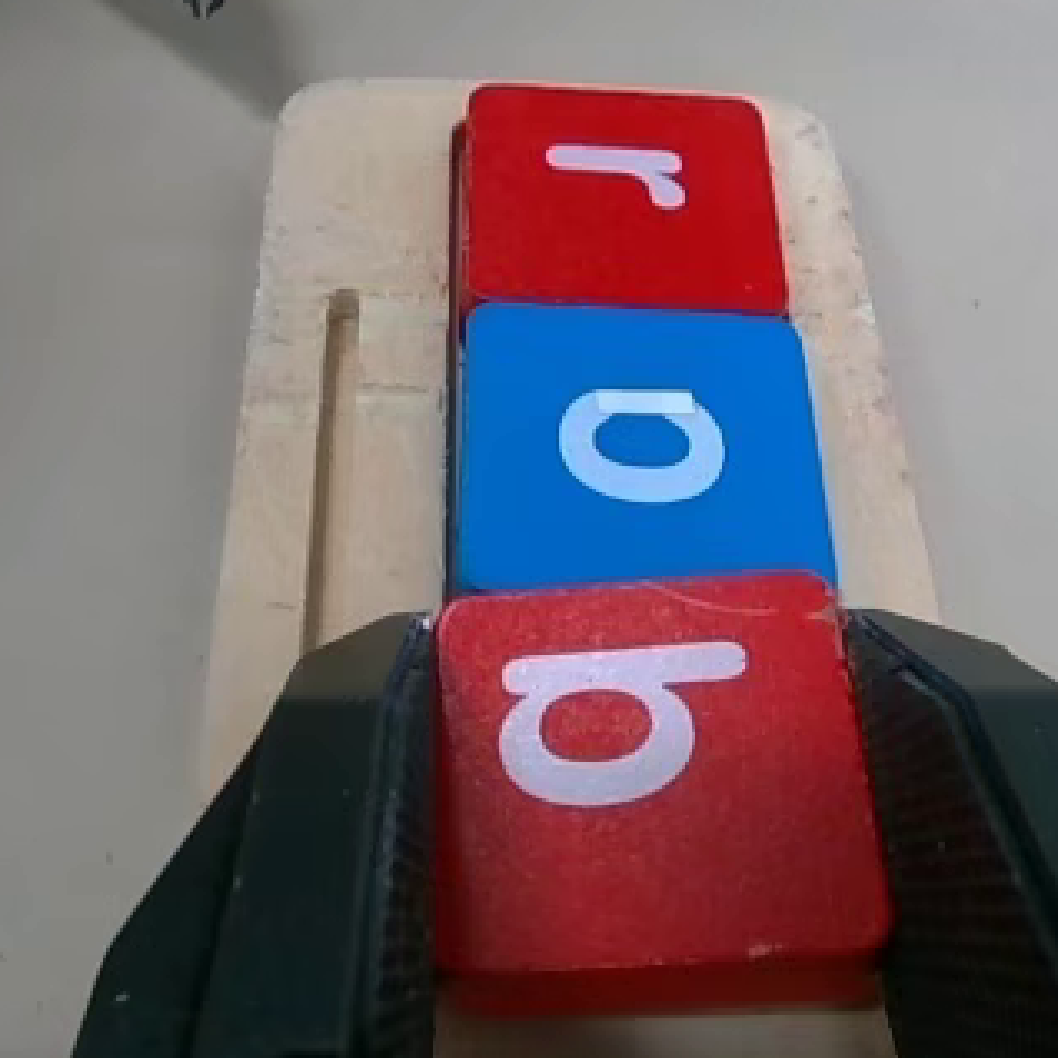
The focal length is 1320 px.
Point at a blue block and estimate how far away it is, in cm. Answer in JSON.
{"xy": [630, 440], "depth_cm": 10.9}
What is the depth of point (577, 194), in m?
0.124
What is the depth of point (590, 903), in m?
0.082
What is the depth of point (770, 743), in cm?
8.8
